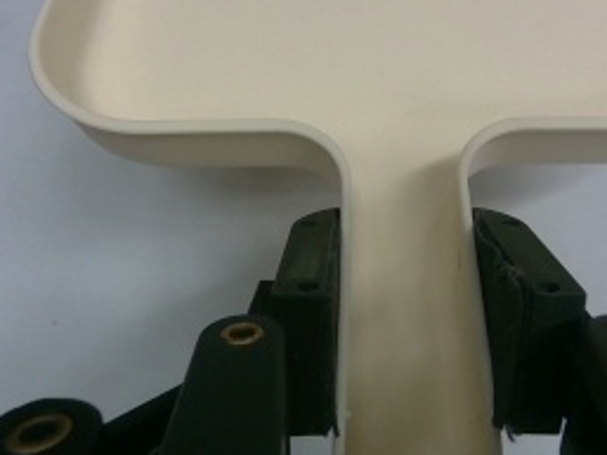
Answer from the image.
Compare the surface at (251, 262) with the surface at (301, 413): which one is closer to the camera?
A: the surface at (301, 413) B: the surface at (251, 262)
A
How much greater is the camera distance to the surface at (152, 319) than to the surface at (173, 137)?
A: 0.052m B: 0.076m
B
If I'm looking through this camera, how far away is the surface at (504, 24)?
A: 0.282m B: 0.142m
B
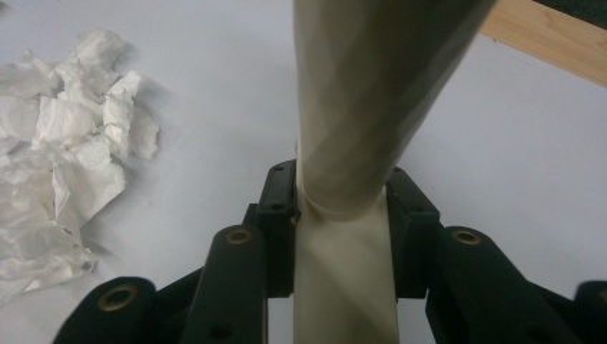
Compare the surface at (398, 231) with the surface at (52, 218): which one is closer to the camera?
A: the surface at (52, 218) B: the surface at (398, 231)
B
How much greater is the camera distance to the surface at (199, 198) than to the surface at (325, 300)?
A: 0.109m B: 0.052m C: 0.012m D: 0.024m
A
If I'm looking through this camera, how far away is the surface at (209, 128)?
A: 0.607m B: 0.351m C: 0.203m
C
